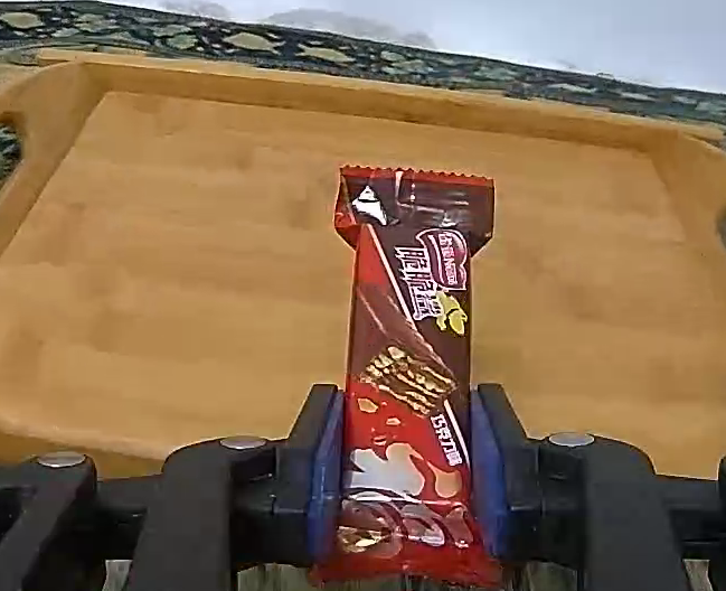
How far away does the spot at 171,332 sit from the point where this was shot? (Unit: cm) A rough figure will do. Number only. 29
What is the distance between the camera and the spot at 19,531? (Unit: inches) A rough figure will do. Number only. 3
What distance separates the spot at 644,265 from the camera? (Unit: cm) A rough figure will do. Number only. 35
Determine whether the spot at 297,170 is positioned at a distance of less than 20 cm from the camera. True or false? False
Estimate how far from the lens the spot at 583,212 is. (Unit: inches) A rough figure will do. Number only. 15
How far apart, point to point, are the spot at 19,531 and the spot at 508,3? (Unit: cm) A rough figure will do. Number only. 58
